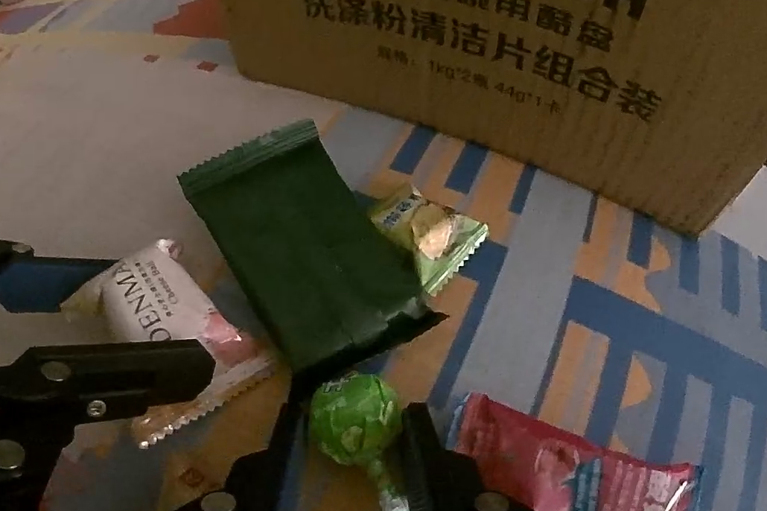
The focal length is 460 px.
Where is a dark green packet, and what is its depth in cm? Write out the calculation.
Location: (309, 257)
Edge pixels: (241, 288), (370, 215)
Span in pixels = √((370 − 241)² + (288 − 215)²) = 148 px
Physical span ≈ 4.7 cm
Distance from the camera = focal length × physical span / span in pixels = 460 × 4.7 / 148 = 14.6 cm
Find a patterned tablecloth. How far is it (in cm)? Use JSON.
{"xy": [681, 316], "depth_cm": 13.7}
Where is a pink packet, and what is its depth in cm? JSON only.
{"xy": [584, 488], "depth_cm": 10.2}
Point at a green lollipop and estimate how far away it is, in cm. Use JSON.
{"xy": [355, 421], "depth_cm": 10.8}
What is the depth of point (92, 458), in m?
0.131
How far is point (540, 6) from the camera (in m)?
0.109
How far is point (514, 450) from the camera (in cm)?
11.0
